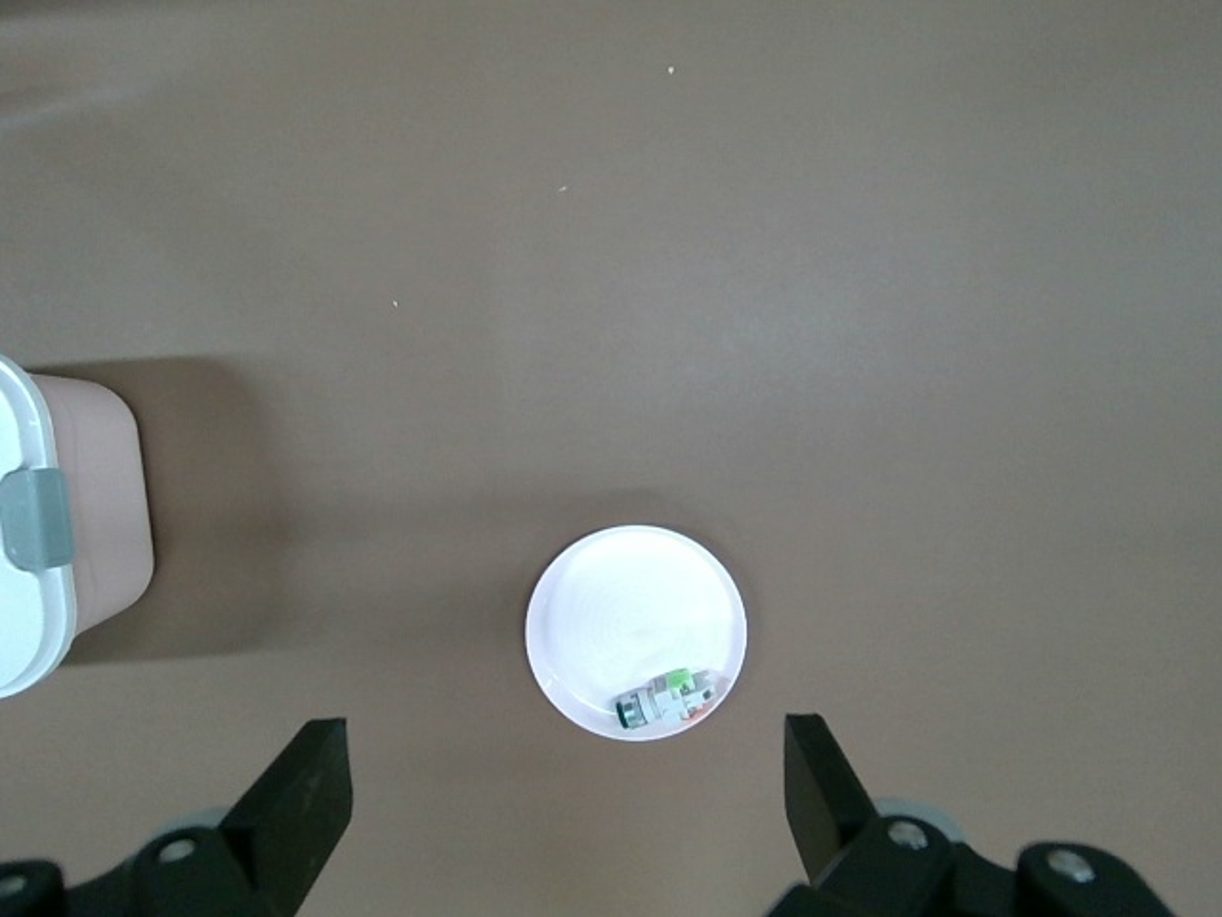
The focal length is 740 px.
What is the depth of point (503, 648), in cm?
63.5
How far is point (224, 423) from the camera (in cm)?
62.1
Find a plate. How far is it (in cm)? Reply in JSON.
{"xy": [634, 606], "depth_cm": 62.4}
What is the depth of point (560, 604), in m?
0.62
